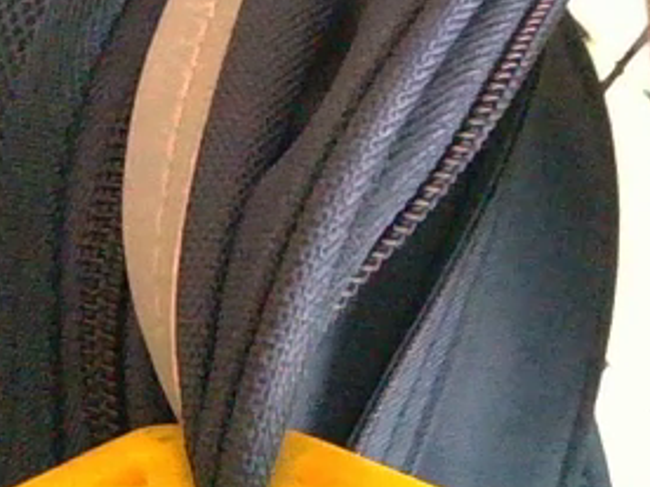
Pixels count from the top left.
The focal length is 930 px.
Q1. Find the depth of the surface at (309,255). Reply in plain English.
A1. The surface at (309,255) appears at a camera distance of 8.2 cm.

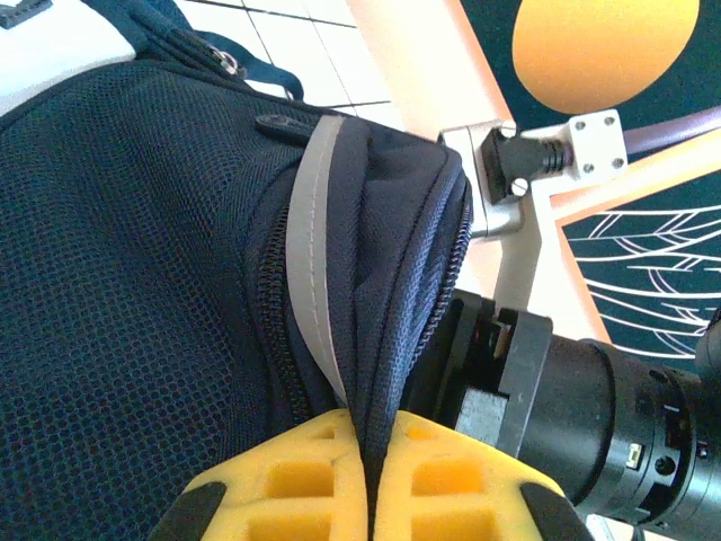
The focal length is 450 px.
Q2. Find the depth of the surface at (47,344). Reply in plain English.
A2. The surface at (47,344) appears at a camera distance of 12.9 cm.

